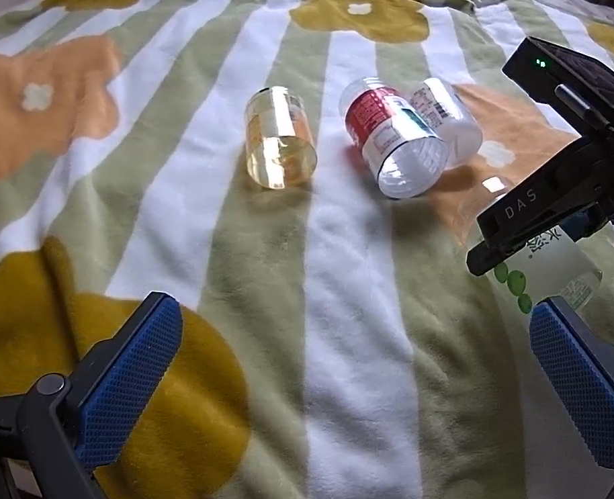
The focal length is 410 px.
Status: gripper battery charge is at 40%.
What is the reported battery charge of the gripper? The reported battery charge of the gripper is 40%.
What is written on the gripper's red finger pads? The gripper's finger pads are blue rather than red, and no writing is visible on them.
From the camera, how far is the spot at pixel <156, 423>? Approximately 21.1 centimeters.
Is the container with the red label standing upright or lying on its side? Lying on its side
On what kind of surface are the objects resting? A patterned fabric blanket
